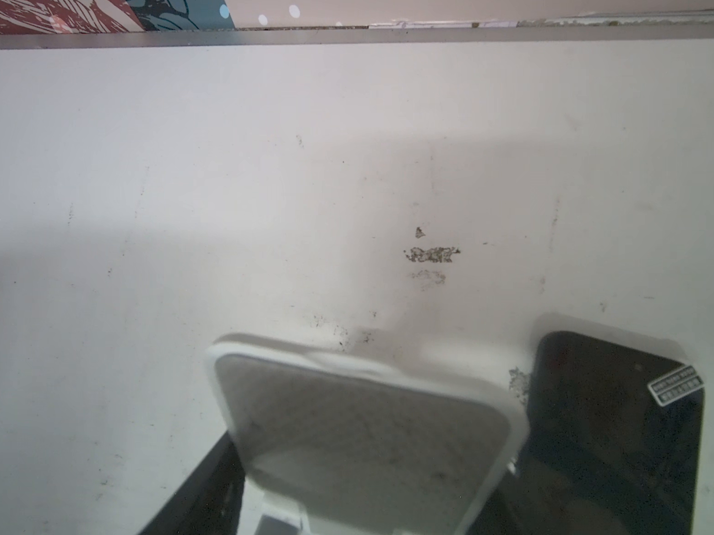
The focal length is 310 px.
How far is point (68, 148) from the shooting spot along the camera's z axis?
23.1 cm

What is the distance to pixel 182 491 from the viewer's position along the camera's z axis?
0.068m

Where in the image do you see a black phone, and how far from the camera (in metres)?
(605, 446), 0.151 metres

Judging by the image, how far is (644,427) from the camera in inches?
5.92

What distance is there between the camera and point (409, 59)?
0.216 m

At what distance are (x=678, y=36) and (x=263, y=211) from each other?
0.293 m

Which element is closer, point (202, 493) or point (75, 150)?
point (202, 493)

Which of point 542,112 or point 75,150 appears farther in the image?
point 75,150

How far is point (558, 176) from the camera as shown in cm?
18.8

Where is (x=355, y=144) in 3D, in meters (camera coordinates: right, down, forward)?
(-0.001, -0.077, 0.206)

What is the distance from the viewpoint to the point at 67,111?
0.238 meters

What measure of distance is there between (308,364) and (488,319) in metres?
0.143

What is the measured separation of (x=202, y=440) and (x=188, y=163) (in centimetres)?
17.0

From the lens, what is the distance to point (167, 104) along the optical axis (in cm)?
23.0

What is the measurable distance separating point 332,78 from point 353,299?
148mm

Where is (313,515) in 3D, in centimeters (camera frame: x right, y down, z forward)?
(-1.4, 7.3, 9.7)

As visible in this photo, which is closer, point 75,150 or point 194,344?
point 194,344

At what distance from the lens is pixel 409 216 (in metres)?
0.192
